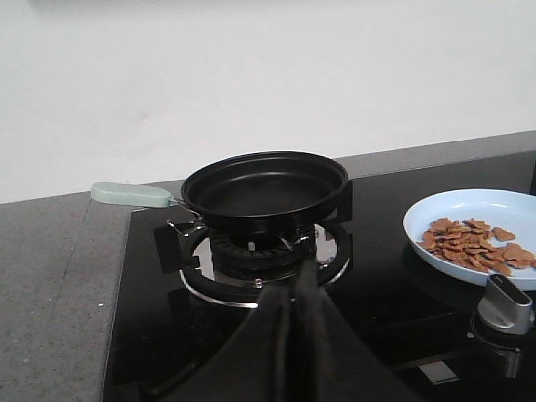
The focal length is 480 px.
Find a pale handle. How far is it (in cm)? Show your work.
Pixel: (130, 193)
Edge pixels: (90, 191), (173, 199)
Span in the image = √((173 − 90)² + (199 − 191)²) = 83 px
Physical span ≈ 6.8 cm
Depth = focal length × physical span ÷ span in the image = 480 × 6.8 ÷ 83 = 39.3 cm
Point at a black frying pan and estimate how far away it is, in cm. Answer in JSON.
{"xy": [264, 186], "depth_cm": 53.4}
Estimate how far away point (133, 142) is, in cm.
69.5
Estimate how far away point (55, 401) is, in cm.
35.6
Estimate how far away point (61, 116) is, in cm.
65.5
